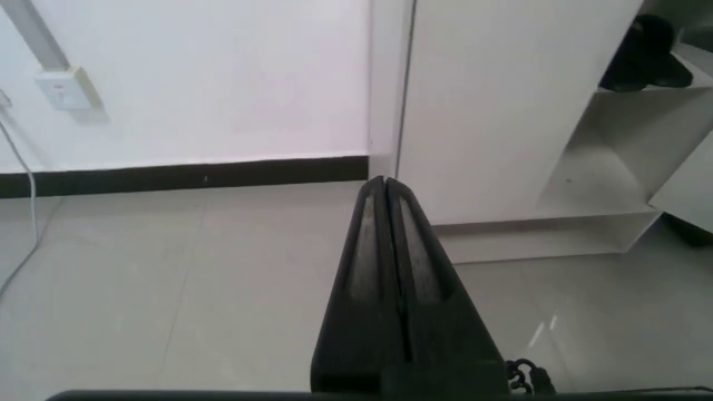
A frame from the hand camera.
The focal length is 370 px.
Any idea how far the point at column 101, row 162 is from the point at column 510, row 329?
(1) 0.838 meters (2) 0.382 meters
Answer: (1) 0.838 meters
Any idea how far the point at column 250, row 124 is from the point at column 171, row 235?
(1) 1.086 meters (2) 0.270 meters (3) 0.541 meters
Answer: (2) 0.270 meters
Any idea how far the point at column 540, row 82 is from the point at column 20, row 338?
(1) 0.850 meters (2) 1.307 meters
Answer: (1) 0.850 meters
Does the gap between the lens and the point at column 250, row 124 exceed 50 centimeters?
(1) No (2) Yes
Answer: (2) Yes
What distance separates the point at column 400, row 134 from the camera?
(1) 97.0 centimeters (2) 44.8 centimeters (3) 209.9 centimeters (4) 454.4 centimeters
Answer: (2) 44.8 centimeters
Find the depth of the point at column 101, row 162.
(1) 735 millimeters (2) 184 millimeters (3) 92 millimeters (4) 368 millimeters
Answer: (1) 735 millimeters
